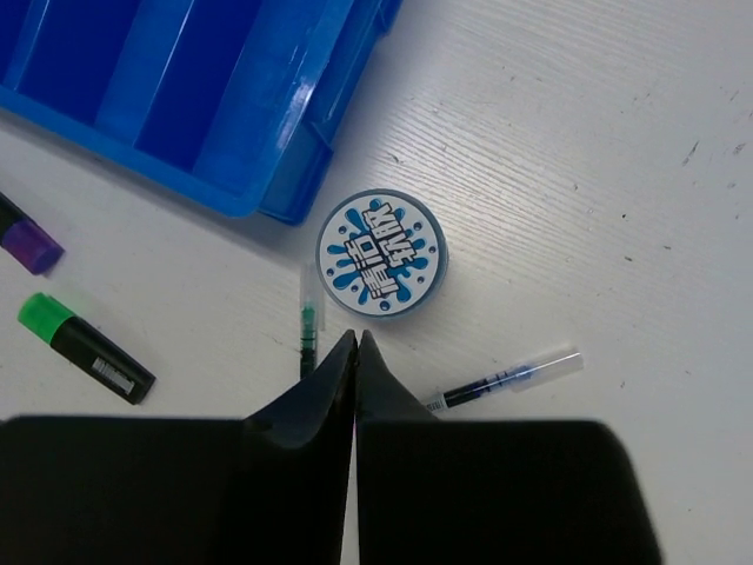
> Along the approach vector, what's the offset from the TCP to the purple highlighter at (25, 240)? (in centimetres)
~14.4 centimetres
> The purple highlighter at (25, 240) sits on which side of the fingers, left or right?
Left
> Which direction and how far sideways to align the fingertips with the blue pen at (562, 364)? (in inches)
4.6 inches right
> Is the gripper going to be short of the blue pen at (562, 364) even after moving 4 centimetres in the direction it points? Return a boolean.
True
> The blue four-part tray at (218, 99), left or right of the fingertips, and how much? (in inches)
3.9 inches left
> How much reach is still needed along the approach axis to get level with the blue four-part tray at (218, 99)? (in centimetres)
~20.3 centimetres
